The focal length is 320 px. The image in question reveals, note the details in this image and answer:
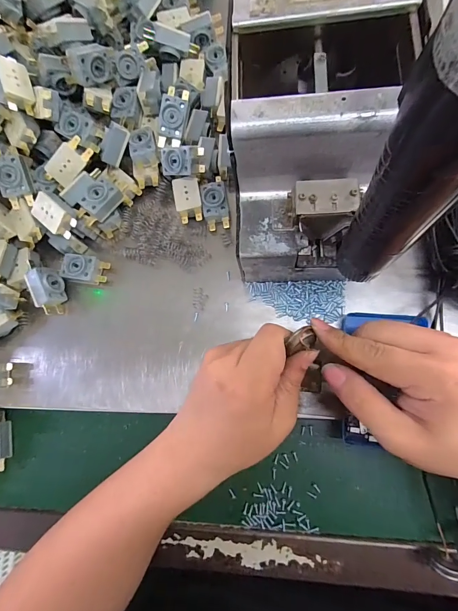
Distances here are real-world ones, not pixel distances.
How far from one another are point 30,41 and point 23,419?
39.9cm

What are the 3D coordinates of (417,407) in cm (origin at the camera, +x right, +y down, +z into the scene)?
(11.0, 5.9, 18.8)

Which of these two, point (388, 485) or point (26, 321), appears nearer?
point (388, 485)

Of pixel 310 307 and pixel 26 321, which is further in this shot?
pixel 26 321

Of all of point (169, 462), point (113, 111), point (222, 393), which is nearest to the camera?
point (222, 393)

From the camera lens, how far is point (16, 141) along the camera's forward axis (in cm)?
31.9

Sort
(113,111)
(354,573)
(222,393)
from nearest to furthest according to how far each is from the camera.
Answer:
(222,393) < (354,573) < (113,111)

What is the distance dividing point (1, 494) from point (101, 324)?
21.4 cm

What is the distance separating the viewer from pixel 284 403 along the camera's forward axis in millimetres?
217

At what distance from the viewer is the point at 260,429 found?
20.7cm

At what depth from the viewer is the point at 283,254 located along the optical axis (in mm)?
246

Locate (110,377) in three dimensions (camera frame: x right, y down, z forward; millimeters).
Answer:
(-119, 72, 324)

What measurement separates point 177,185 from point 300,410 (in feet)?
0.815

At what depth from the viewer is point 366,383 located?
20.5cm

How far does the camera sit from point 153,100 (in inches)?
13.34

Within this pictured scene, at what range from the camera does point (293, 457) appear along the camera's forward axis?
0.308 meters

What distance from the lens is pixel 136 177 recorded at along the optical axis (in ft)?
1.124

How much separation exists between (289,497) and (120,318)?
241 millimetres

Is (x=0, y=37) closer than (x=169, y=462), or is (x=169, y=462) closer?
(x=169, y=462)

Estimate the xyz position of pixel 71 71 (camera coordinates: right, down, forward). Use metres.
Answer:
(-0.154, -0.227, 0.314)

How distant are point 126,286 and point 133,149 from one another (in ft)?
0.457

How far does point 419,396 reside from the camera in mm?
185
